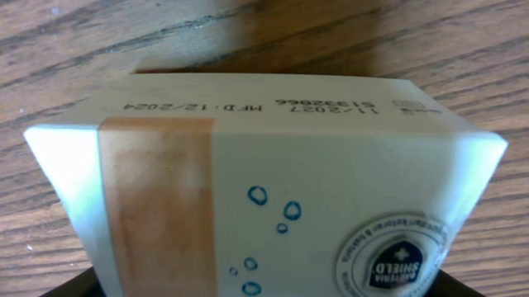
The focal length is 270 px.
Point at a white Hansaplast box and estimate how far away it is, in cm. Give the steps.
Location: (252, 185)
Edges: (53, 185), (485, 185)
Span in the image = 485 - 53 = 432 px
Actual span ~ 7.8 cm
Depth = focal length * actual span / span in the image = 270 * 7.8 / 432 = 4.9 cm
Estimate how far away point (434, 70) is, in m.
0.07
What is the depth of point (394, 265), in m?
0.05
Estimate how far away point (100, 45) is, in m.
0.07
